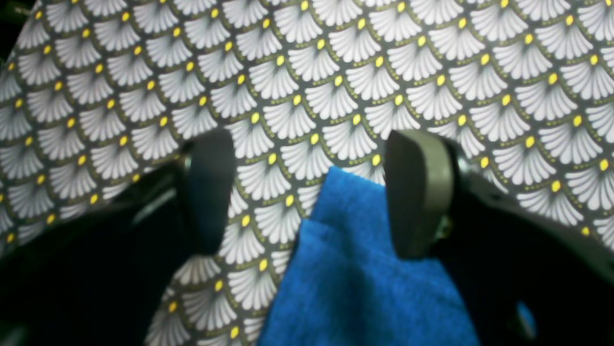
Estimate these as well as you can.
The z-distance from the camera to the spot at [195, 338] is 6.9 inches.
A string stretched from the spot at [260, 300] to the spot at [364, 4] would measure 7.6 inches.
From where the picture was taken, the spot at [531, 34] is about 7.1 inches away.
The estimated depth of the spot at [260, 300] from the camera is 6.9 inches.
As the crow flies, the spot at [26, 133] to the spot at [44, 220] is 2.4 inches.
The scene depth at the spot at [364, 4] is 7.6 inches.
